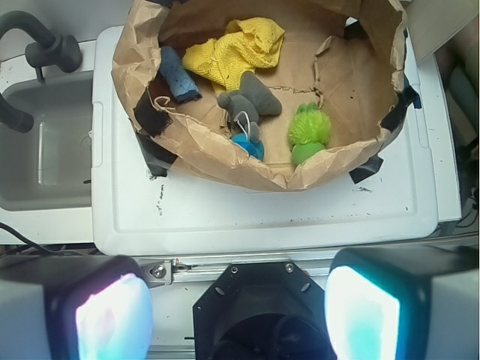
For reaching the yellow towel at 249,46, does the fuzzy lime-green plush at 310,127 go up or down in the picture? Up
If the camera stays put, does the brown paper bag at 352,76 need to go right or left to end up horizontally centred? Left
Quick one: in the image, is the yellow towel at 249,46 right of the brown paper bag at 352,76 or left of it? Left
